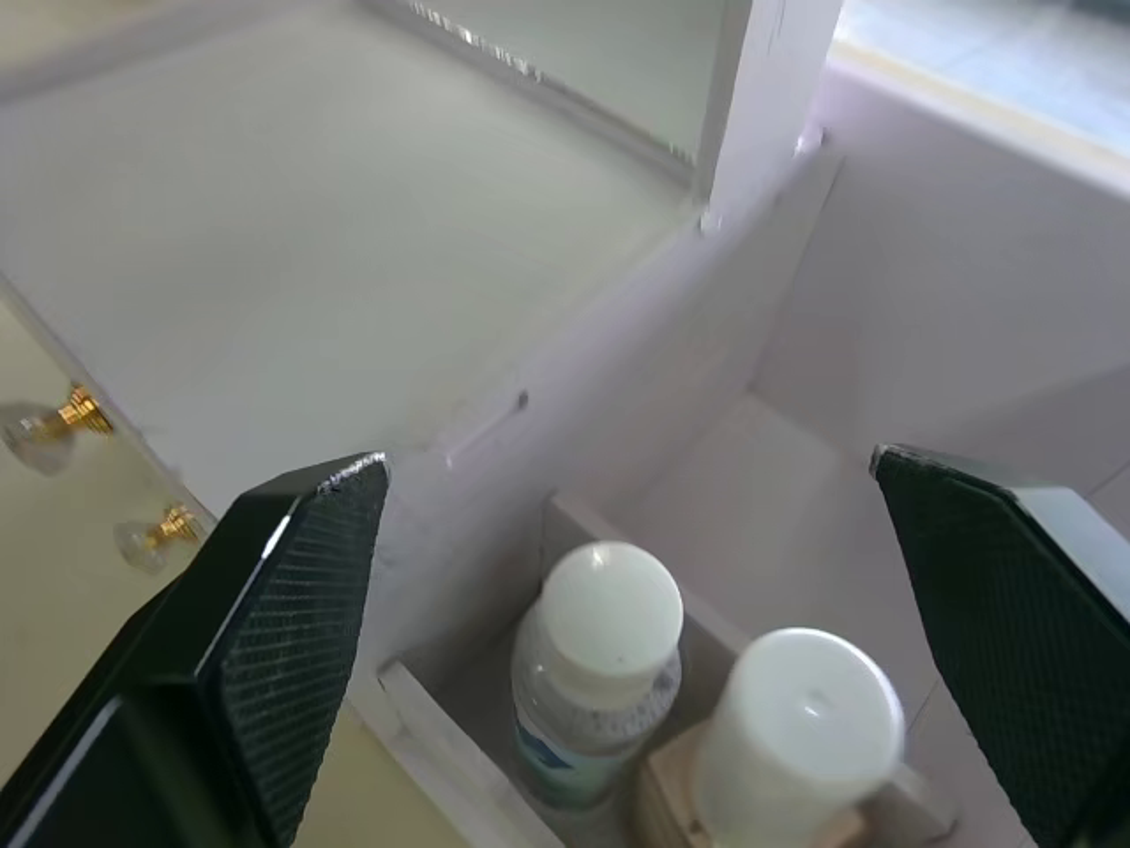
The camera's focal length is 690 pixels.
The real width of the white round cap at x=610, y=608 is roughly 2.4 cm.
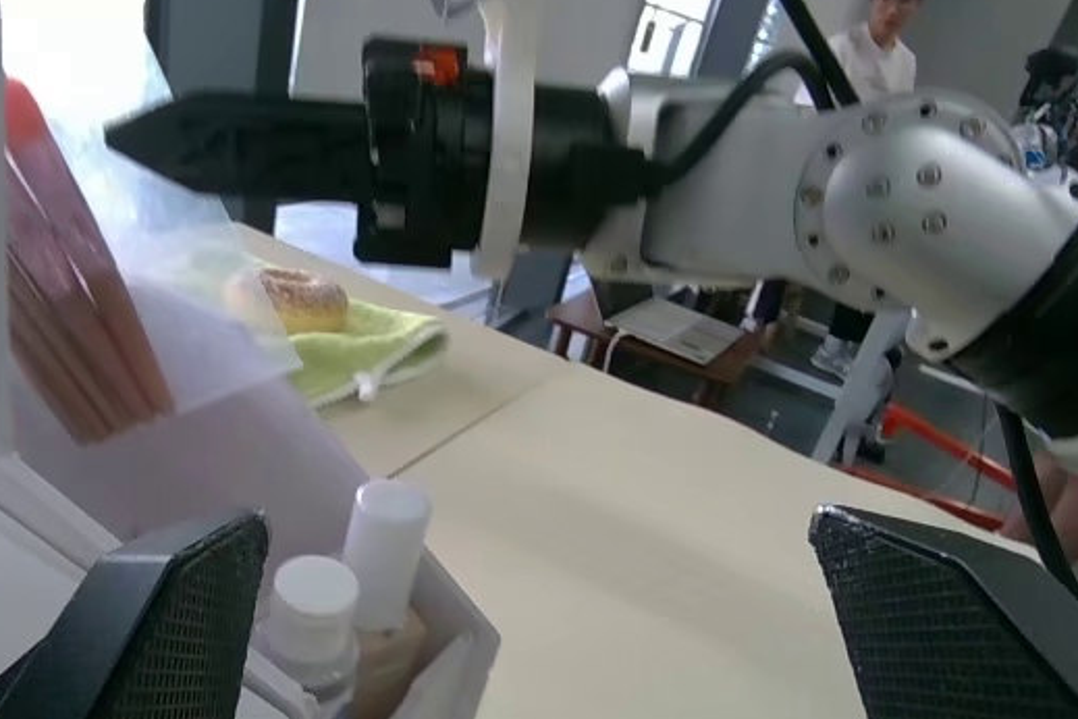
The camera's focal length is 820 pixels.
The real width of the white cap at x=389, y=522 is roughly 2.3 cm.
